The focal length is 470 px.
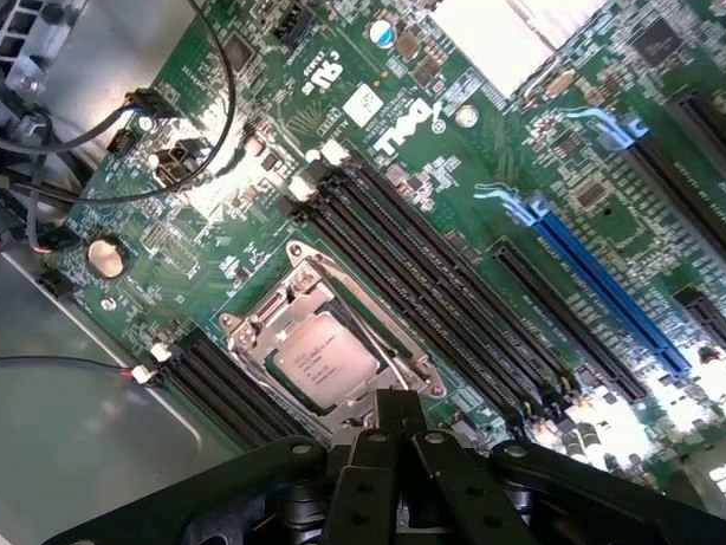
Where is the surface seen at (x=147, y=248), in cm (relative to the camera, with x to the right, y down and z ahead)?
(-11.0, -1.2, 23.7)

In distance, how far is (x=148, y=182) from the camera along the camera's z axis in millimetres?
224

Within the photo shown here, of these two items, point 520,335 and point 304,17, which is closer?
point 304,17

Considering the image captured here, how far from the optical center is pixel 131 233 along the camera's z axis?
0.23 m

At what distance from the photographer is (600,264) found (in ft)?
0.60

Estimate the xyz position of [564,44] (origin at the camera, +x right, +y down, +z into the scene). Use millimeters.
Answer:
(73, -83, 169)

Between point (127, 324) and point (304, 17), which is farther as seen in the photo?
point (127, 324)

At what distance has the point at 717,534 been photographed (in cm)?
7.3

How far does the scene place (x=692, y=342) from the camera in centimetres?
19.4

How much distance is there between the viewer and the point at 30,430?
20.2 centimetres

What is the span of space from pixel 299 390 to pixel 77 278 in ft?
0.45

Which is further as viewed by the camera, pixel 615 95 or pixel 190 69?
pixel 190 69

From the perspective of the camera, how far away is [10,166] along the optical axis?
247 millimetres

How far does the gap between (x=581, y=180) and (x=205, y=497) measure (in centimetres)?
17.0

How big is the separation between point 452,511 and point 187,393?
0.21 metres

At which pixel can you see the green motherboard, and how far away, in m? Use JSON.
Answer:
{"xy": [373, 144], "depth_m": 0.196}

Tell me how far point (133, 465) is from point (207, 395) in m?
0.05

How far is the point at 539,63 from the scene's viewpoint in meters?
0.17
